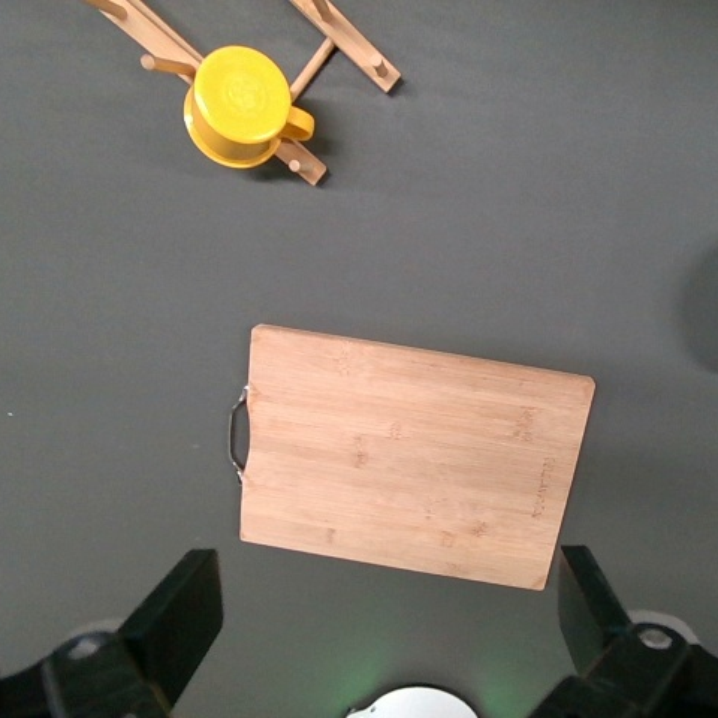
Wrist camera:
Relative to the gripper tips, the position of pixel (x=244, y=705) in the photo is lower.
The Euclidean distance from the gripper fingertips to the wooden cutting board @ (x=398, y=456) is 416 mm.
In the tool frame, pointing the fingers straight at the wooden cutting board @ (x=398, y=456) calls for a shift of 19 mm to the left and 65 mm down.
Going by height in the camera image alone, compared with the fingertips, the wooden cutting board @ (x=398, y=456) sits higher.
